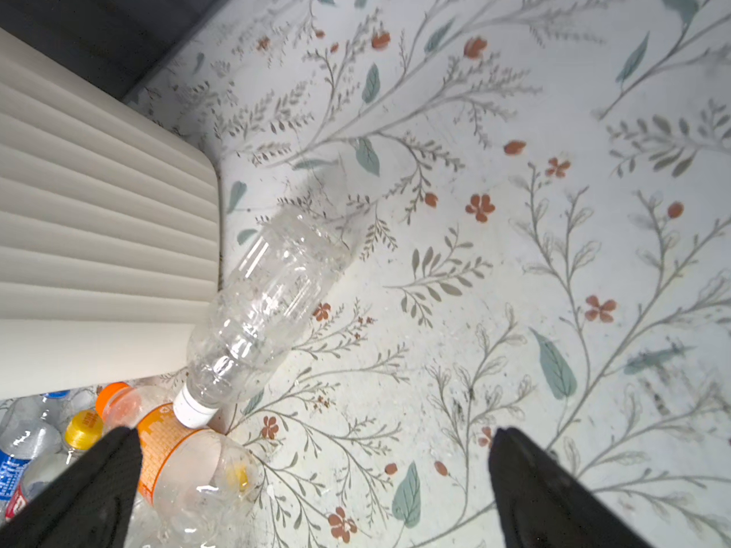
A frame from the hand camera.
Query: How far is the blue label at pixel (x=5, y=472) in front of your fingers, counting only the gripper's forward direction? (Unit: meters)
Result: Roughly 0.169 meters ahead of the tips.
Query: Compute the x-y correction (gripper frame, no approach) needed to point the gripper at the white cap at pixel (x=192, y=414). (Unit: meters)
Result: In the gripper's own frame, pointing the fingers straight at the white cap at pixel (x=192, y=414) calls for a shift of 0.084 meters to the left and 0.143 meters down.
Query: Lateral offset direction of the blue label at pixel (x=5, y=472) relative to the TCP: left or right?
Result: Going by the photo, left.
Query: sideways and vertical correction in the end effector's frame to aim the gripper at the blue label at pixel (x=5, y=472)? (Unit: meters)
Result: The gripper should go 0.290 meters to the left and 0.269 meters down.
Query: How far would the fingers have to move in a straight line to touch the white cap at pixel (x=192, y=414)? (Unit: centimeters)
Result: Approximately 20.7 centimeters.
